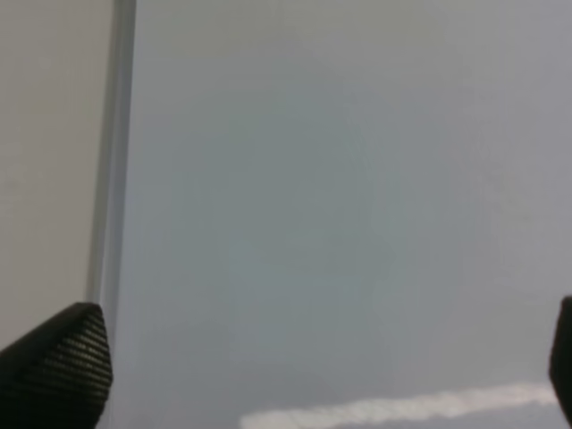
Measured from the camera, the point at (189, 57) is 49.8 centimeters away.
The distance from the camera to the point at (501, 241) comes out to 42.7 centimeters.
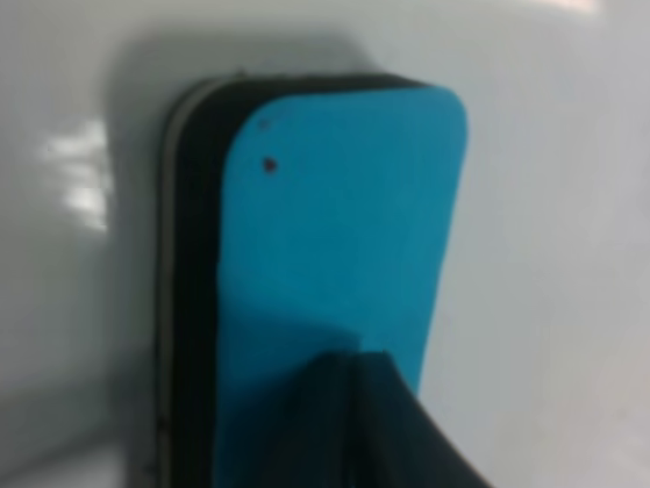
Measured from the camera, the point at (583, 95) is 17.9 centimeters away.
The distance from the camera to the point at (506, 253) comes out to 17.8 centimeters.
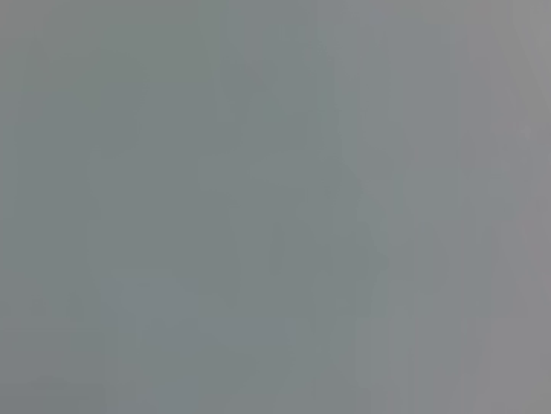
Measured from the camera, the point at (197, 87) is 45.7 centimeters away.
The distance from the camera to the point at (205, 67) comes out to 46.0 centimeters.
